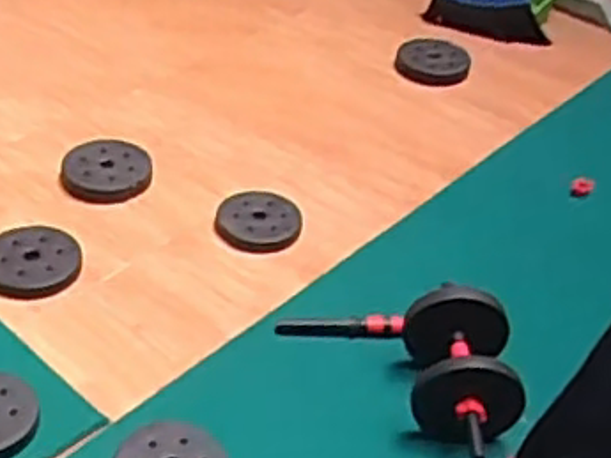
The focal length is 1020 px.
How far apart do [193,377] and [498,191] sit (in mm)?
753

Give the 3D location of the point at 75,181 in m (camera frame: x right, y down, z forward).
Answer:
(-0.458, -0.095, 2.009)

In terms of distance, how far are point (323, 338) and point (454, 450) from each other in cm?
29.0

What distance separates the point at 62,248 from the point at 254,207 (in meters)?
0.381

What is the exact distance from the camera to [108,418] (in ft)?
5.232

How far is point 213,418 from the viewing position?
62.06 inches

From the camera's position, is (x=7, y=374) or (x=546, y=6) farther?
(x=546, y=6)

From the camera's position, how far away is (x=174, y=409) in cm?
158.7

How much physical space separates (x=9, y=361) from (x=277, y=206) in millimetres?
615

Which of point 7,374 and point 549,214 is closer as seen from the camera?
point 7,374

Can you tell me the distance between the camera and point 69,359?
5.507 ft

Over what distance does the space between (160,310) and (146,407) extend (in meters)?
0.236

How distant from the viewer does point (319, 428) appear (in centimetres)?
157.1

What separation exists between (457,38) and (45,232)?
108.2cm

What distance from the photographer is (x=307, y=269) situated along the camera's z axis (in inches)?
75.06

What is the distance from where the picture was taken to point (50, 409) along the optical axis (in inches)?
62.58

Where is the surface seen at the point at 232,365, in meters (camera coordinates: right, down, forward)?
(-0.120, 0.224, 1.672)

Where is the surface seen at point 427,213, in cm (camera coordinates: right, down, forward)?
(23.8, -3.1, 200.9)

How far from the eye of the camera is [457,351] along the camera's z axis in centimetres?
159.2

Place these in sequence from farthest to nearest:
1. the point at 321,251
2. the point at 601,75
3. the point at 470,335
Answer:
the point at 601,75, the point at 321,251, the point at 470,335

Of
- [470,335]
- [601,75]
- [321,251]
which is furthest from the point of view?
[601,75]

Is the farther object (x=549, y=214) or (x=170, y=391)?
(x=549, y=214)

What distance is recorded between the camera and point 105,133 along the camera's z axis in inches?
88.55
